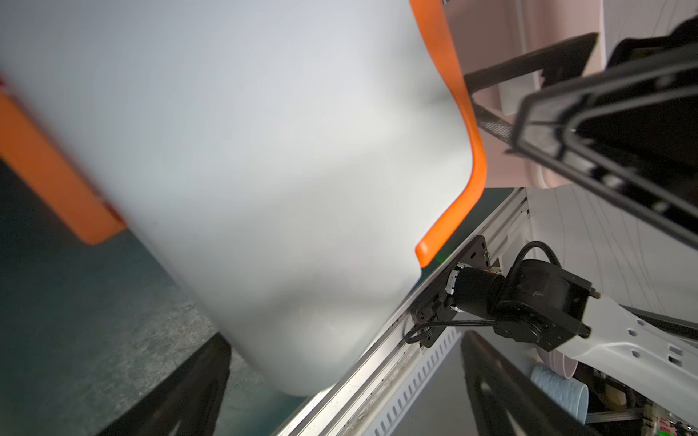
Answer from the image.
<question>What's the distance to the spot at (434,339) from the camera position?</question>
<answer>14.0 inches</answer>
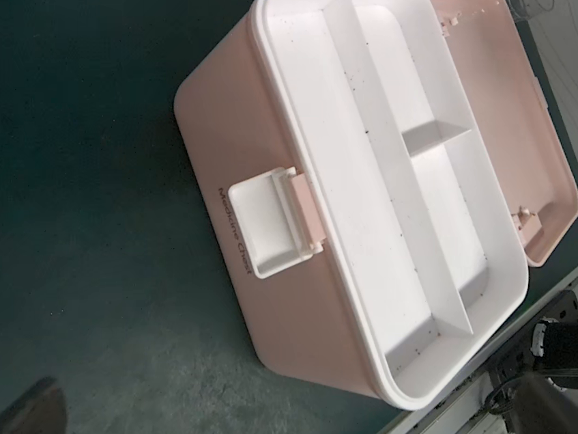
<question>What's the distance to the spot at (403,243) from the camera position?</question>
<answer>11.2 inches</answer>
